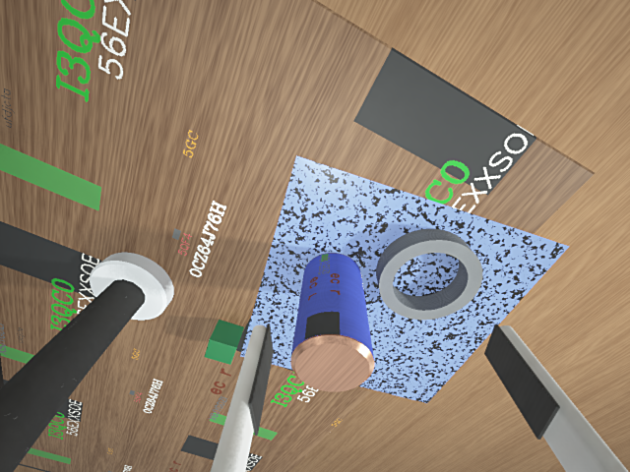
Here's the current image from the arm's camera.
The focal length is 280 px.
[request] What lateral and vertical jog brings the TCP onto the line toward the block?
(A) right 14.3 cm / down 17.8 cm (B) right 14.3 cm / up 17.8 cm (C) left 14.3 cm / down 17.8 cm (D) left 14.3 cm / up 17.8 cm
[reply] (C) left 14.3 cm / down 17.8 cm
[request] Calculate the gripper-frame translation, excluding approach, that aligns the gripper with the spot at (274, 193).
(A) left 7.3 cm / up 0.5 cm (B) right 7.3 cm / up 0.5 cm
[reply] (A) left 7.3 cm / up 0.5 cm
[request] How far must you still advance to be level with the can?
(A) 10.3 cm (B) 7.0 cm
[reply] (B) 7.0 cm
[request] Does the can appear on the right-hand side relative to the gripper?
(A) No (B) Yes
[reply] (A) No
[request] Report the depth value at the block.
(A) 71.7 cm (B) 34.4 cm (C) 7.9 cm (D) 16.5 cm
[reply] (B) 34.4 cm
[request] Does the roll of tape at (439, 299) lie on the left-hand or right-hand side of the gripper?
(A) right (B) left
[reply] (A) right
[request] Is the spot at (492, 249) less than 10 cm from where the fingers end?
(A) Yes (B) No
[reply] (B) No
